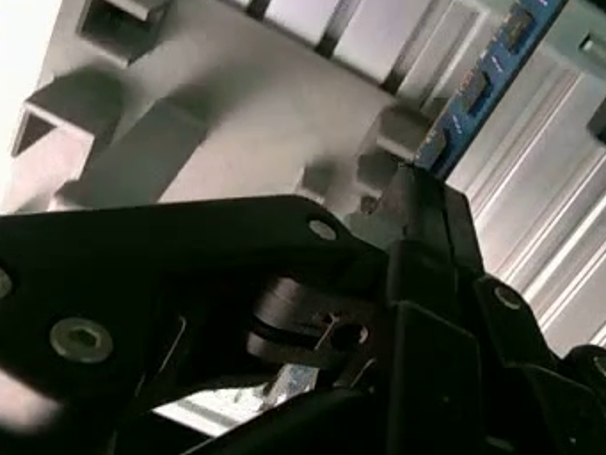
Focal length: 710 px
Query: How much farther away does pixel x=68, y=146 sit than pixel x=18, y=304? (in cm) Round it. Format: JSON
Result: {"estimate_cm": 33}
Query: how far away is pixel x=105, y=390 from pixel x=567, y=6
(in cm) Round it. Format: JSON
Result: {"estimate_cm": 17}
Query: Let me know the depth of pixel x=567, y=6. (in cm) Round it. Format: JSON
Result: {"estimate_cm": 19}
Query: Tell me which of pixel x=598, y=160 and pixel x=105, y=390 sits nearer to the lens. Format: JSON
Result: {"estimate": "pixel x=105, y=390"}
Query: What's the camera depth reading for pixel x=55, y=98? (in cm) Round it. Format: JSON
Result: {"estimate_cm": 37}
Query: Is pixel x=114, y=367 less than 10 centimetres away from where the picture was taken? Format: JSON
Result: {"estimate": true}
